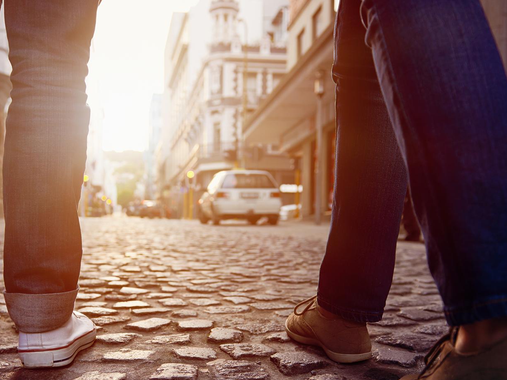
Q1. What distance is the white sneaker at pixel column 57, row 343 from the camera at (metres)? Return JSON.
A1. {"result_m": 1.40}

